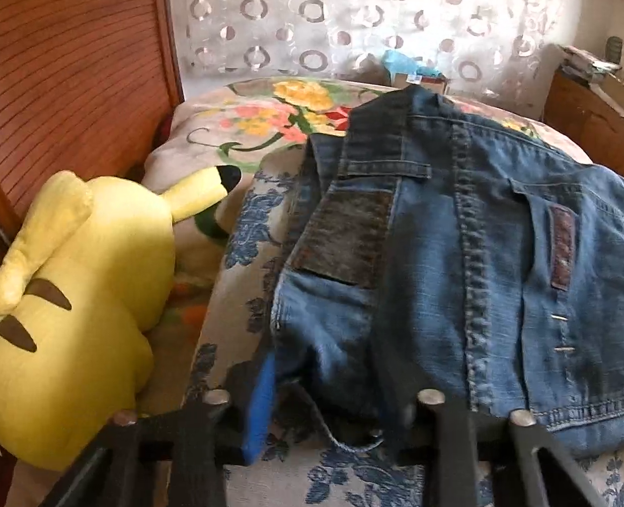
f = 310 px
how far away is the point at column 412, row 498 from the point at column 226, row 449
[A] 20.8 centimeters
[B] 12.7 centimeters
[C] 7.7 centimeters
C
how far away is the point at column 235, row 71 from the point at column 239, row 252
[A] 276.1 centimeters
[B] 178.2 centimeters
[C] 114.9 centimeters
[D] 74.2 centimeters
B
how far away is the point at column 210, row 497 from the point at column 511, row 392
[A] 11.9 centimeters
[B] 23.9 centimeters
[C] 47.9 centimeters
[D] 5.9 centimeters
A
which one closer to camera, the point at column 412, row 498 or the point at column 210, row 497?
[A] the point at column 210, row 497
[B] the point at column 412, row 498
A
